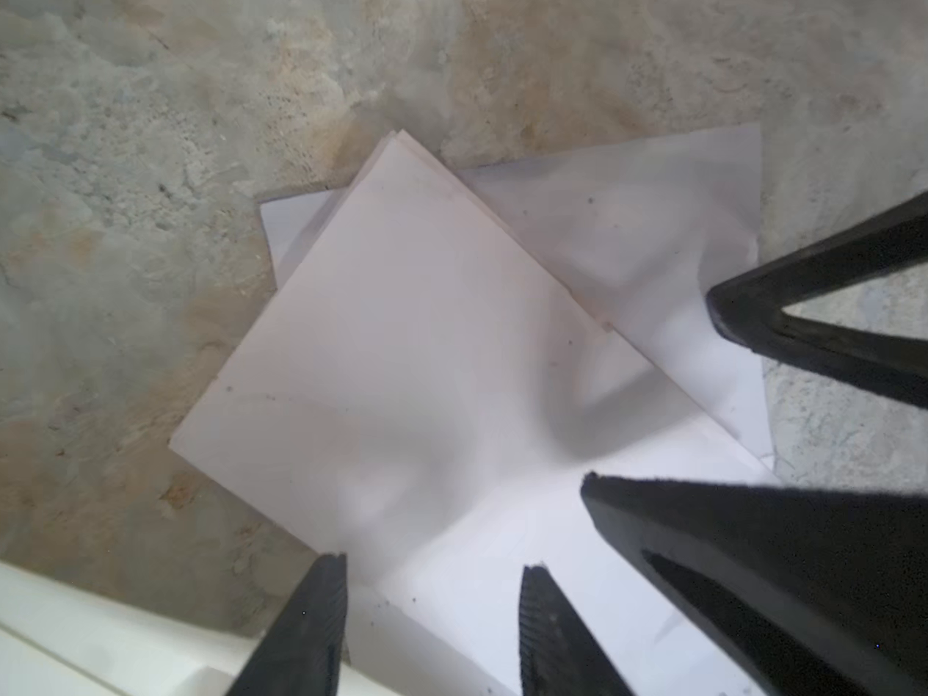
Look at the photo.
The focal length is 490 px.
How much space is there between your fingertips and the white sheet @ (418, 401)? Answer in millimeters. 41 mm.
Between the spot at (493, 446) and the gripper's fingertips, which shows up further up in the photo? The spot at (493, 446).
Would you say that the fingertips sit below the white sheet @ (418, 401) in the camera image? Yes.
